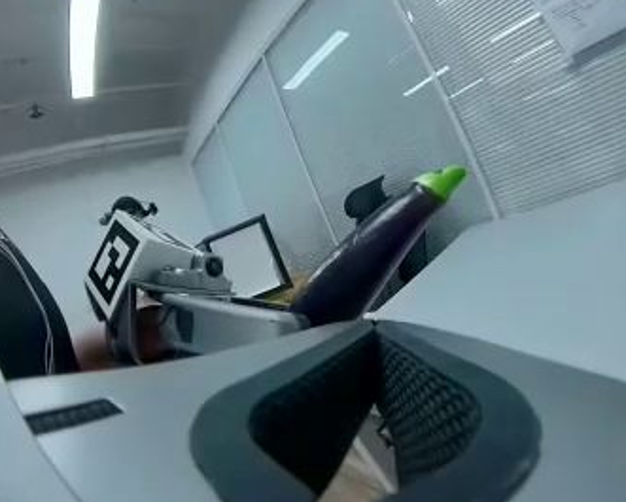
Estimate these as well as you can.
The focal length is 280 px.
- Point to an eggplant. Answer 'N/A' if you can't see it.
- [377, 235]
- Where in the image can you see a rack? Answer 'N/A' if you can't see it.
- N/A
